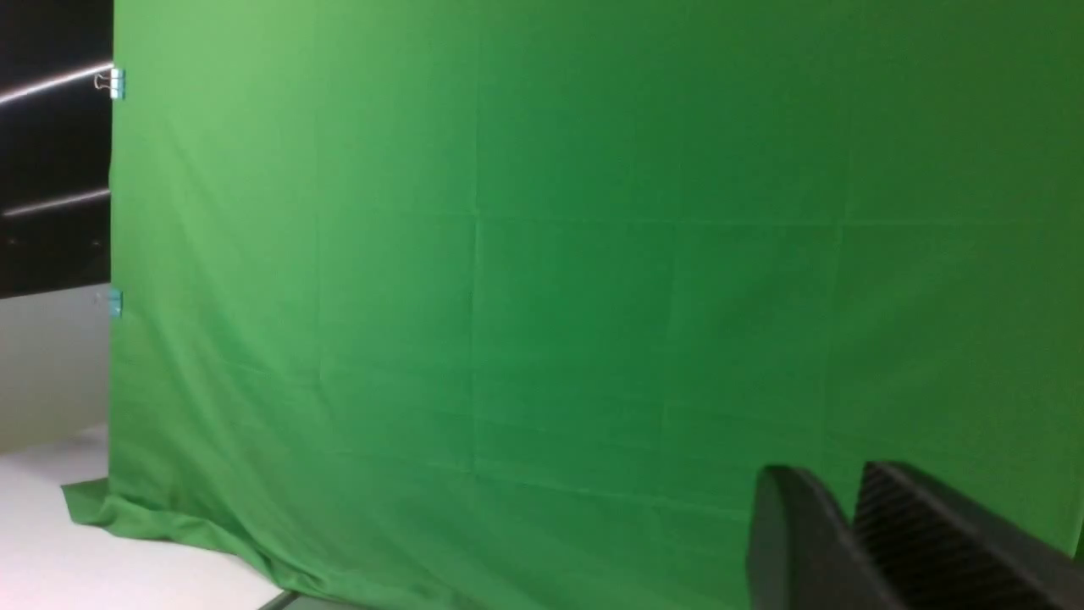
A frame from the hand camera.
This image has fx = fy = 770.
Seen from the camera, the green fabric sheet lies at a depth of seventy-six centimetres.
